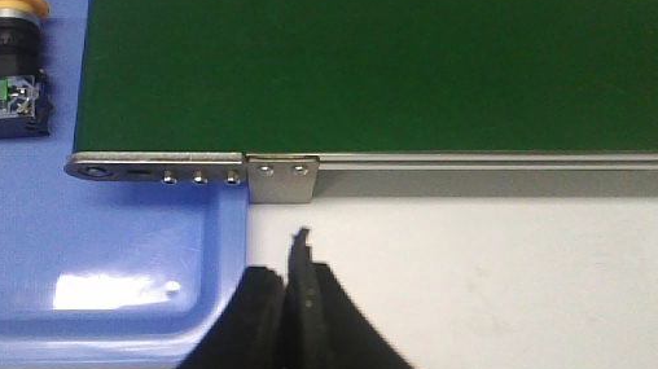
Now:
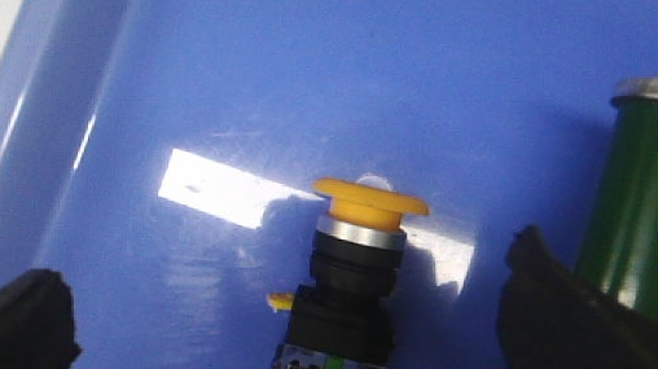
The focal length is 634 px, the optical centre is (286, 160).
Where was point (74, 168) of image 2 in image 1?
out of view
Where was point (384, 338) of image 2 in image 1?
[32, 65]
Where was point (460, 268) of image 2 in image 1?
hidden
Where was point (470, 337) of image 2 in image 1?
hidden
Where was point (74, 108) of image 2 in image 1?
out of view
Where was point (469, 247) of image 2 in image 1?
hidden
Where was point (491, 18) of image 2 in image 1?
out of view
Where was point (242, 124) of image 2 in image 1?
out of view
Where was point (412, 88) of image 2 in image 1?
out of view
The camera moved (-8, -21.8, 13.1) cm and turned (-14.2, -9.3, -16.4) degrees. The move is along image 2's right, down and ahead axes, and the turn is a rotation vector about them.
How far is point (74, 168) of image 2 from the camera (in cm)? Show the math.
Same point in image 1: out of view, so can't triangulate
Depth ≈ 23.5 cm
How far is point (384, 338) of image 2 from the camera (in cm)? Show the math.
Same point in image 1: (32, 65)
Lens distortion: small
With the camera's turn undone = (32, 65) rotated by (14.2, 9.3, 16.4) degrees = (189, -153)
Disparity in y = -153 - 338 = -491 px
Pixels from centre = -153 - 160 = -313 px
Depth = (focal length · move down - pixels from centre · move ahead) / disparity = (634 · (-21.8) - (-313) · 13.1) / (-491) = (-13821.2 - (-4100.3)) / (-491) = -9720.9 / (-491) = 19.8 cm
